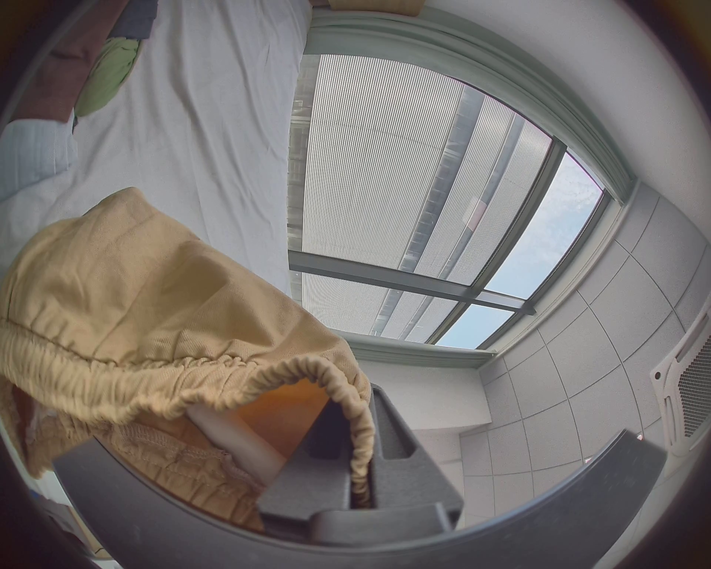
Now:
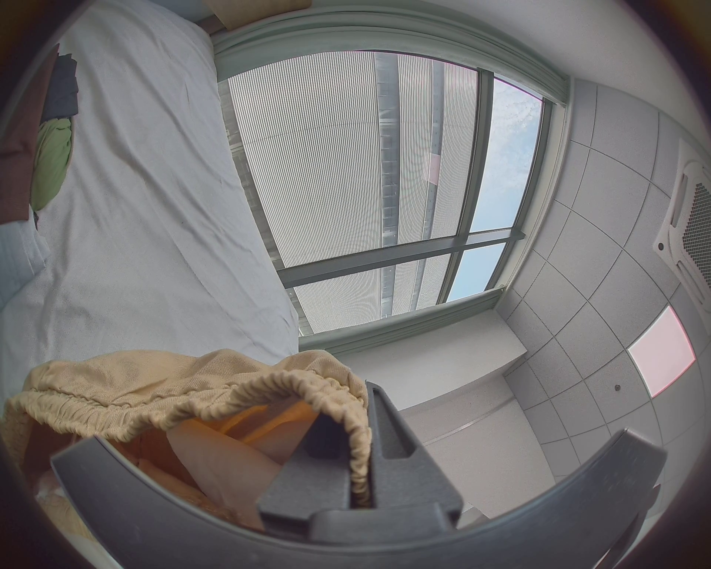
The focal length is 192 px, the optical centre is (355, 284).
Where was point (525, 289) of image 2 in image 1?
[514, 363]
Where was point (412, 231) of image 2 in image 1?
[432, 265]
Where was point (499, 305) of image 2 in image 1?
[483, 368]
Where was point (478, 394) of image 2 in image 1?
[428, 442]
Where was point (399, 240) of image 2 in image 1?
[417, 268]
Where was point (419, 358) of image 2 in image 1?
[388, 386]
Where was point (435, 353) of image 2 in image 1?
[404, 388]
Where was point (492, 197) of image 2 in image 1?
[521, 264]
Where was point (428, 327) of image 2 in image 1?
[409, 360]
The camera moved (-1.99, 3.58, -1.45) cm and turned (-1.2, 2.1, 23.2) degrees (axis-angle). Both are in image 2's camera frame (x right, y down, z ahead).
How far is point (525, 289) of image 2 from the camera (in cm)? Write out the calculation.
Same point in image 1: (514, 363)
Lens distortion: too large to triangulate
Depth: about 186.9 cm
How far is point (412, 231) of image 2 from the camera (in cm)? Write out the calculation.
Same point in image 1: (432, 265)
Lens distortion: small
With the camera's turn undone = (432, 265) rotated by (1.2, -2.1, -23.2) degrees = (410, 234)
Shift in y = 234 - 231 = 3 px, too small to triangulate
Depth: about 155.7 cm
